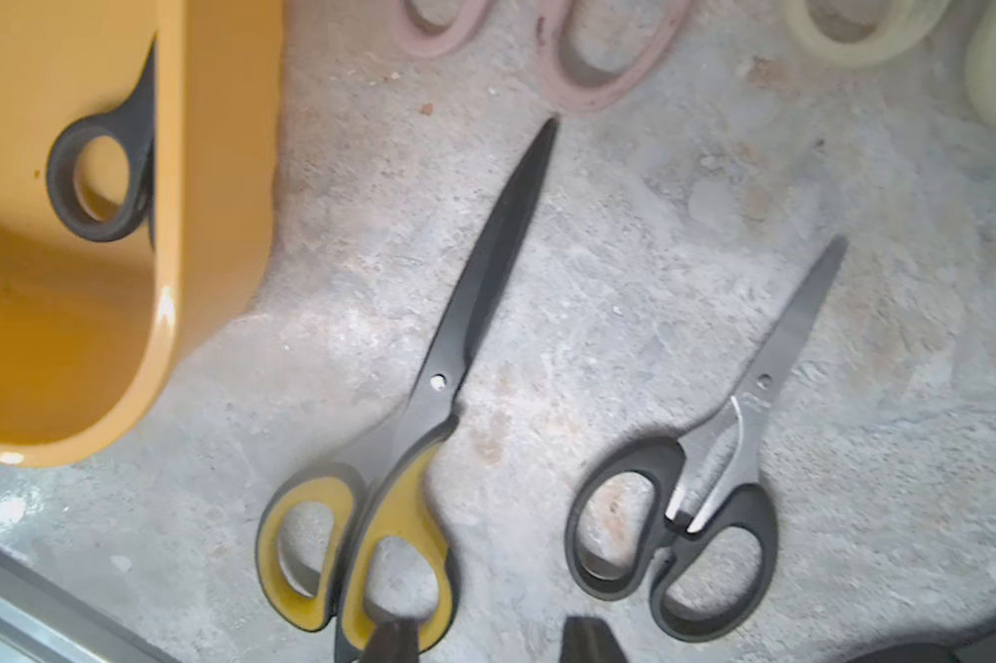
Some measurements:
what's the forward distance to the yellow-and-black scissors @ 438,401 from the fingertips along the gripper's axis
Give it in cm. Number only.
9.8

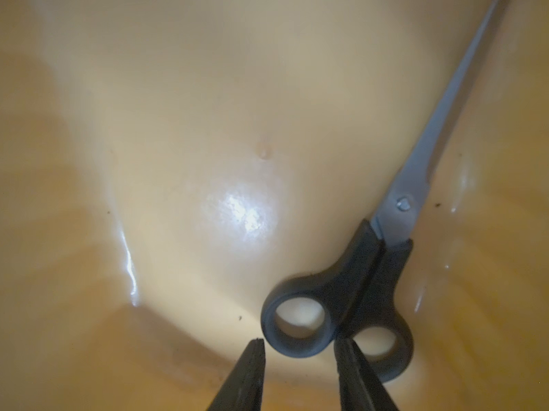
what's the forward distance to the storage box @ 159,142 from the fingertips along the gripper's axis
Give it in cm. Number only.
2.7

